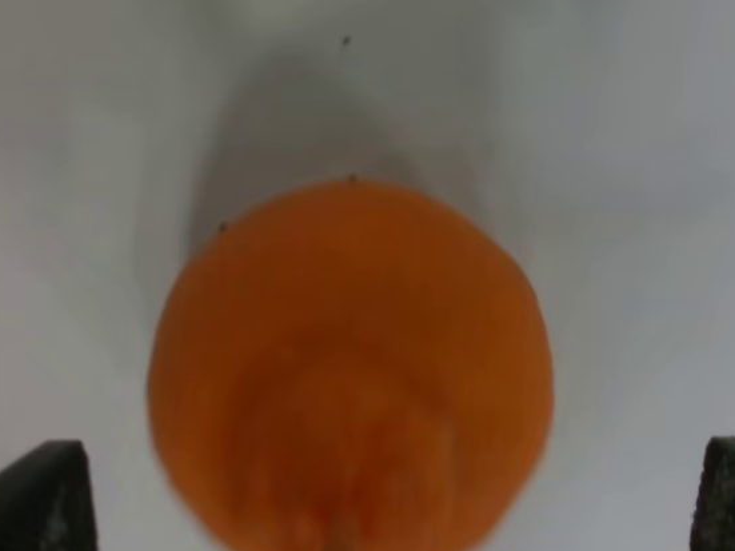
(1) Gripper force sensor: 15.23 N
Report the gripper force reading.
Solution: 15.23 N
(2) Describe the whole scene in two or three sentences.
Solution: A smooth, rounded orange object fills much of the middle and lower part of the view, over a pale grey-white surface with a few small dark specks. Dark gripper tips show at the lower left and lower right edges. The image is blurry, and a soft shadow lies above the object.
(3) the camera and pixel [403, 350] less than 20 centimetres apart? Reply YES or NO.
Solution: YES
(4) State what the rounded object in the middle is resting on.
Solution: A pale grey-white surface
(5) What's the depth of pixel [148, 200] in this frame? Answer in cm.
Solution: 20.6
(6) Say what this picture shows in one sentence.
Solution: A blurry close-up shows a rounded orange object against a pale grey-white surface, with dark gripper tips at the lower left and right edges.
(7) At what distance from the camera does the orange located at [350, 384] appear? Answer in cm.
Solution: 14.0
